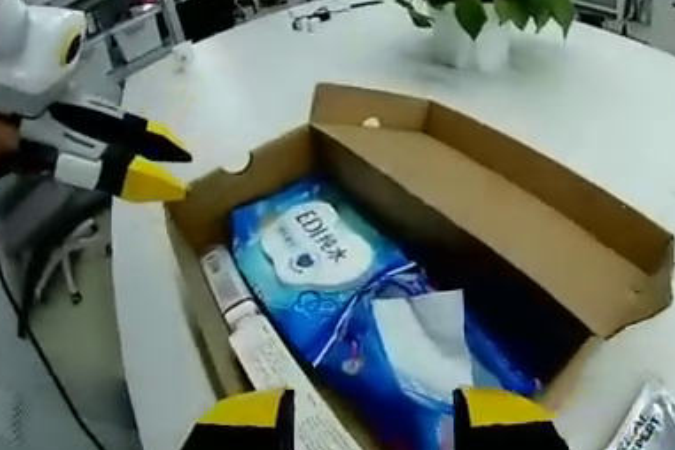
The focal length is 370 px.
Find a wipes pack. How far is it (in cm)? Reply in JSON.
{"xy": [392, 341], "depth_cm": 19.8}
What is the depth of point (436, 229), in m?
0.23
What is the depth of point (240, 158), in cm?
49.1
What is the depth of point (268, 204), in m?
0.34
